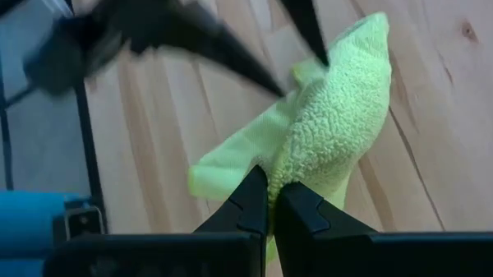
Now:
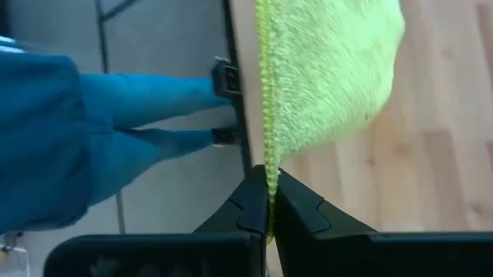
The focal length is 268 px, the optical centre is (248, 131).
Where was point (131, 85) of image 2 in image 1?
[4, 202]
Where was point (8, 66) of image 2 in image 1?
out of view
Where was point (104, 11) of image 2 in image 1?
[7, 97]
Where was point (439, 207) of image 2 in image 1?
out of view
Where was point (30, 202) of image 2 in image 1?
out of view
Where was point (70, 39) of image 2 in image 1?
out of view
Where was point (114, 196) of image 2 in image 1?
out of view
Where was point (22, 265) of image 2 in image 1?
out of view
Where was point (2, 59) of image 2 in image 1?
out of view
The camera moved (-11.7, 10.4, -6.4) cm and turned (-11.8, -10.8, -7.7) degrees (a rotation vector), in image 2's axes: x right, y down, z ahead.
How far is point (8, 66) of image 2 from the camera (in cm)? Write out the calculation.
Same point in image 1: out of view, so can't triangulate
Estimated depth ~ 57.4 cm
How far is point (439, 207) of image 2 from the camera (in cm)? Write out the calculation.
Same point in image 1: out of view, so can't triangulate
Estimated depth ~ 31.7 cm
